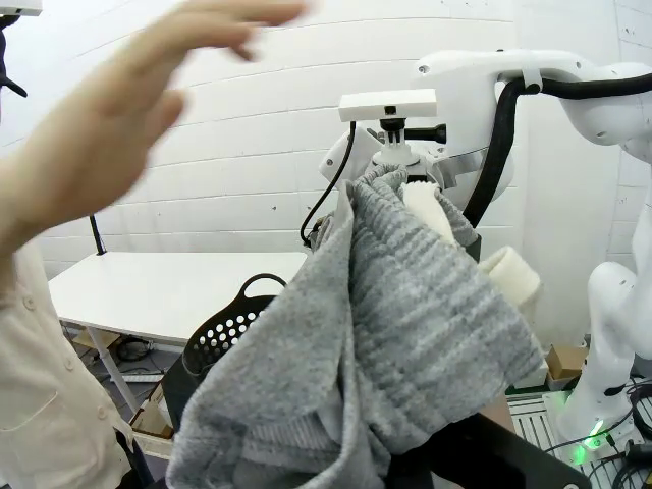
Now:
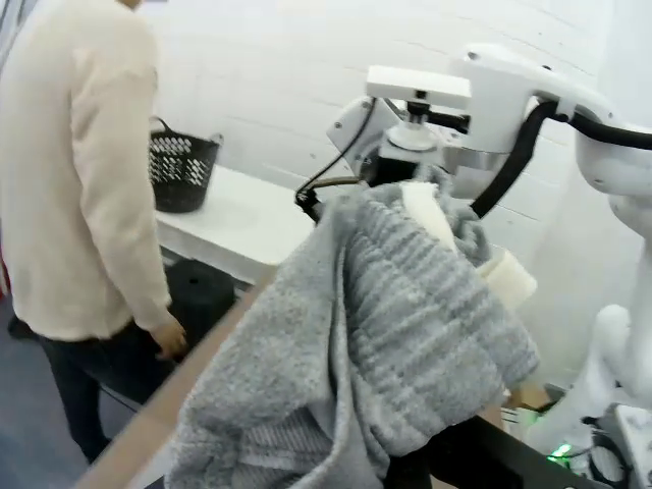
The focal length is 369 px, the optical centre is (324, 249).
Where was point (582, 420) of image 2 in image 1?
[604, 393]
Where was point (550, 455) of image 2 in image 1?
[586, 437]
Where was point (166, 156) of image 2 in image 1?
hidden
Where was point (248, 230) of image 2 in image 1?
hidden
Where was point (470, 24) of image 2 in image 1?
[375, 22]
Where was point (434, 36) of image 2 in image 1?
[345, 48]
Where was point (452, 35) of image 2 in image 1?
[362, 39]
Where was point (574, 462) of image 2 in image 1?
[614, 431]
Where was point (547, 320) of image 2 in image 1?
[562, 277]
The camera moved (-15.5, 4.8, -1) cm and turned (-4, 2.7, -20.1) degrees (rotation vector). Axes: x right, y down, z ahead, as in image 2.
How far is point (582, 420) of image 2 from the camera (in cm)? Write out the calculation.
Match in image 1: (604, 393)
Lens distortion: too large to triangulate
Depth by eye ~ 62.5 cm
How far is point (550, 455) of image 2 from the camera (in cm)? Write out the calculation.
Match in image 1: (586, 437)
Lens distortion: too large to triangulate
Depth by eye ~ 66.4 cm
